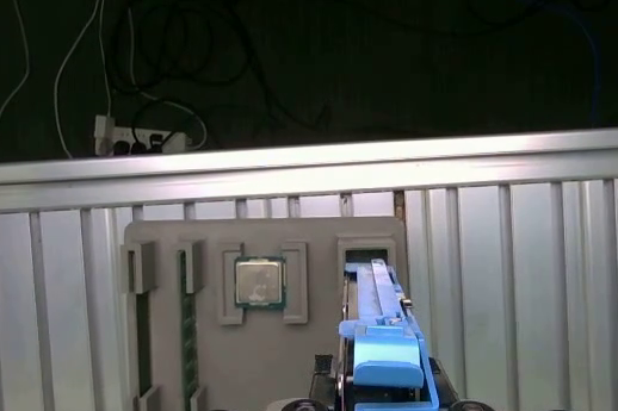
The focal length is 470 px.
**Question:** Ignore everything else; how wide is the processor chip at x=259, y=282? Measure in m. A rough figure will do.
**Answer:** 0.03 meters

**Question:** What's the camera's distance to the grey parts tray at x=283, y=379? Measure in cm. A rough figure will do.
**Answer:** 35 centimeters

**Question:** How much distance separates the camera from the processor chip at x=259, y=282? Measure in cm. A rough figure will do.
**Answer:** 34 centimeters

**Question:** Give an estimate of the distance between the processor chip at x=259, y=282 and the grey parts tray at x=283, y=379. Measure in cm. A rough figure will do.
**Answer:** 8 centimeters

